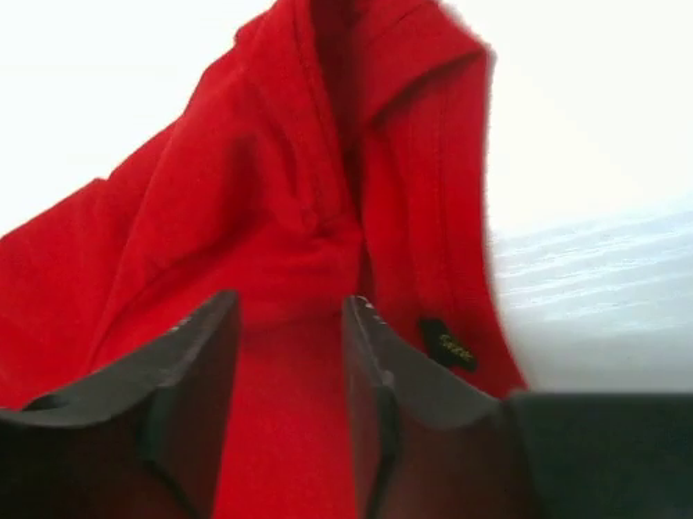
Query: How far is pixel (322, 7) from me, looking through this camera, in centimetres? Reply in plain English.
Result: The camera sees pixel (322, 7) at a depth of 16.1 cm.
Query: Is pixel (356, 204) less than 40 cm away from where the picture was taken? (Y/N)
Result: Y
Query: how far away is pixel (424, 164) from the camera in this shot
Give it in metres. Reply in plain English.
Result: The distance from the camera to pixel (424, 164) is 0.163 m.
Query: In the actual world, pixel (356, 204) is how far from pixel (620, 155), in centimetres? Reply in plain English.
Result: Taking depth into account, pixel (356, 204) and pixel (620, 155) are 7.5 cm apart.
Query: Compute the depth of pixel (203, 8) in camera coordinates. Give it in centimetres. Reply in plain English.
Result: Pixel (203, 8) is at a depth of 19.9 cm.
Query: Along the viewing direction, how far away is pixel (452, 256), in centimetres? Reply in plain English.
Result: The distance from the camera to pixel (452, 256) is 16.2 cm.
